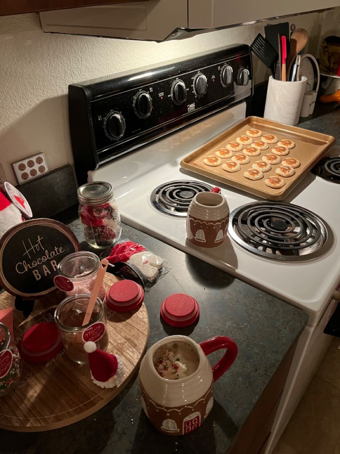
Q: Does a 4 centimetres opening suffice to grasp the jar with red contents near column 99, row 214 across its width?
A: no
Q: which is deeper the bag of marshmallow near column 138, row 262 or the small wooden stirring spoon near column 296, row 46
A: small wooden stirring spoon
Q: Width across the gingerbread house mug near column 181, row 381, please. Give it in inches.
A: 5.5
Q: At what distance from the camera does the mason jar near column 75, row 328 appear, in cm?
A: 72.5
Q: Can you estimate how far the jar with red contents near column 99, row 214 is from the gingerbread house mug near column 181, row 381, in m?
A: 0.379
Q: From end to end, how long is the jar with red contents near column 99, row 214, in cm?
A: 12.4
